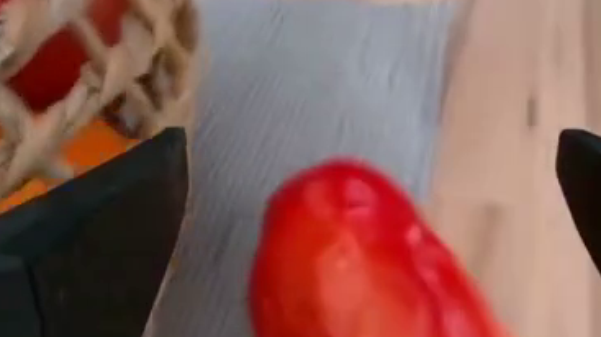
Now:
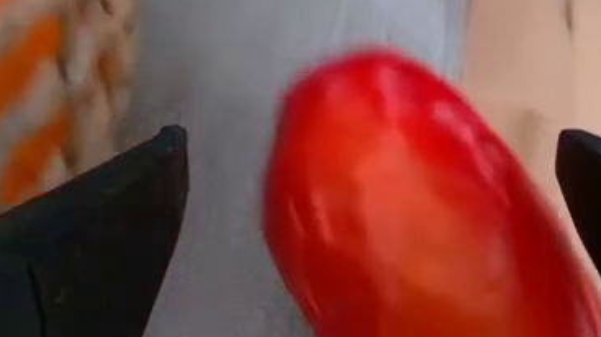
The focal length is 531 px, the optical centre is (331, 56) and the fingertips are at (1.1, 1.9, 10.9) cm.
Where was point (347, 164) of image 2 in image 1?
[311, 258]
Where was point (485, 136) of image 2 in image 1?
[428, 239]
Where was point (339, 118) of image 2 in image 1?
[309, 220]
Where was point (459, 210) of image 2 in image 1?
[397, 301]
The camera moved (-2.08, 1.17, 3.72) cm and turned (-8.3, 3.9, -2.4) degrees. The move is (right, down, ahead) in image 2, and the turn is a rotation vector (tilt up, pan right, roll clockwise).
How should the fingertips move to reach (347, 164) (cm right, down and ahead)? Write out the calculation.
Match in image 1: (311, 258)
Lens distortion: small
Corrected for the turn = (311, 258) rotated by (8.3, -3.9, 2.4) degrees = (270, 173)
Shift in x = 270 - 347 = -77 px
Pixels from centre = 270 - 331 = -61 px
Depth = (focal length × move right - pixels from centre × move ahead) / shift = (531 × (-2.08) - (-61) × 3.72) / (-77) = (-1104.48 - (-226.92)) / (-77) = -877.56 / (-77) = 11.4 cm
Right of the camera = (x - centre x) × depth / focal length = (347 - 331) × 11.4 / 531 = 0.3 cm
Down from the camera = (y - centre y) × depth / focal length = (164 - 56) × 11.4 / 531 = 2.3 cm
Offset = (right, down, depth) - fingertips = (0.3, 2.3, 11.4) - (1.1, 1.9, 10.9) = (-0.8, 0.4, 0.5) cm
Would the fingertips close on that exact spot? yes
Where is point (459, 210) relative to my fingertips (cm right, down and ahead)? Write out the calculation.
Match in image 1: (397, 301)
Lens distortion: small
Corrected for the turn = (397, 301) rotated by (8.3, -3.9, 2.4) degrees = (350, 214)
Shift in x = 350 - 459 = -109 px
Pixels from centre = 350 - 331 = 19 px
Depth = (focal length × move right - pixels from centre × move ahead) / shift = (531 × (-2.08) - 19 × 3.72) / (-109) = (-1104.48 - 70.68) / (-109) = -1175.16 / (-109) = 10.8 cm
Right of the camera = (x - centre x) × depth / focal length = (459 - 331) × 10.8 / 531 = 2.6 cm
Down from the camera = (y - centre y) × depth / focal length = (210 - 56) × 10.8 / 531 = 3.1 cm
Offset = (right, down, depth) - fingertips = (2.6, 3.1, 10.8) - (1.1, 1.9, 10.9) = (1.5, 1.2, -0.1) cm
Would the fingertips close on that exact spot? maybe
